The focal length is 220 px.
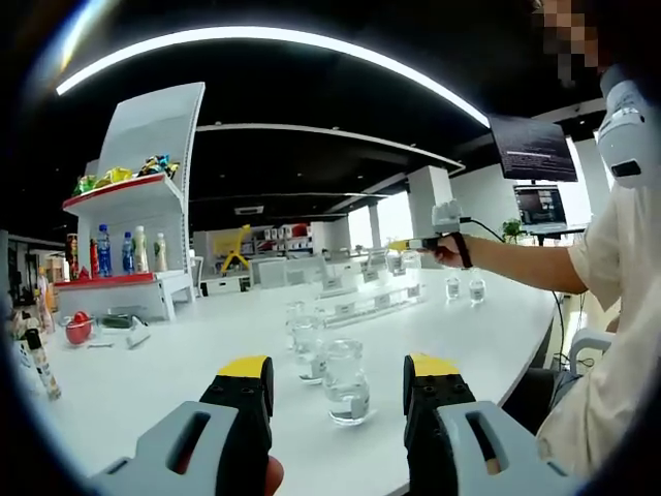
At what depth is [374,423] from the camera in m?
0.172

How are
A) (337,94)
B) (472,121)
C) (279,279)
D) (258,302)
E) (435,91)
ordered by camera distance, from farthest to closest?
(472,121), (337,94), (435,91), (279,279), (258,302)

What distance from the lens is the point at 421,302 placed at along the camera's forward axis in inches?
23.73

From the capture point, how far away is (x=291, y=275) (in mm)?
1333

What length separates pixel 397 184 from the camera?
5.491 meters

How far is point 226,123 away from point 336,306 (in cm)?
296.2

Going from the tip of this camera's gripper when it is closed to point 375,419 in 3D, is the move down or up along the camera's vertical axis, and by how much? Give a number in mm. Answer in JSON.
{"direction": "down", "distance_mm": 126}

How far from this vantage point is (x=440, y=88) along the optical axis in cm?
173.3

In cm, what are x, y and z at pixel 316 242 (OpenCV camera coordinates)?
(-54.9, -25.6, 585.7)

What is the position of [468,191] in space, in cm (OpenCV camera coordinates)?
(344.5, -157.7, 484.1)

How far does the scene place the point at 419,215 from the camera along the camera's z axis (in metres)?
4.708

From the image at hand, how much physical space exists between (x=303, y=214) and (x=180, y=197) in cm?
520.7

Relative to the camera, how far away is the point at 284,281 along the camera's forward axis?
51.38 inches

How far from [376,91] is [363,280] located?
279.4 centimetres

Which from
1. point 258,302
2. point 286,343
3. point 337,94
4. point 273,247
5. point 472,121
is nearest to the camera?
point 286,343

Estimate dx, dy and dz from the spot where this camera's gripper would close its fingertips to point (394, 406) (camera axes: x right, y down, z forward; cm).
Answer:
(6.6, 12.3, 7.0)

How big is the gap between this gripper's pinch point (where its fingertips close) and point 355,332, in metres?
0.353

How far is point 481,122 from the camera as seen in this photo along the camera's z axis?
2.237 metres

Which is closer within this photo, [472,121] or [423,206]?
[472,121]

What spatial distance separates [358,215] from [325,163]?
2141 mm

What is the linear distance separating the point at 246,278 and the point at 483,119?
3837 millimetres

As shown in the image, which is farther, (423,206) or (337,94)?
(423,206)

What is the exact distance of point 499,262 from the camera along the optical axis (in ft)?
1.210

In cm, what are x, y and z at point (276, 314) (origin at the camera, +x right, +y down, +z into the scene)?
(-19.1, 19.7, 65.0)

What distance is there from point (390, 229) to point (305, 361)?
575.6cm

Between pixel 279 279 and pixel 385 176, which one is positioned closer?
pixel 279 279

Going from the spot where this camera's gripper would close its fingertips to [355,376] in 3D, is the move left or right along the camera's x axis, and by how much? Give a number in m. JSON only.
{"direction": "right", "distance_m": 0.021}
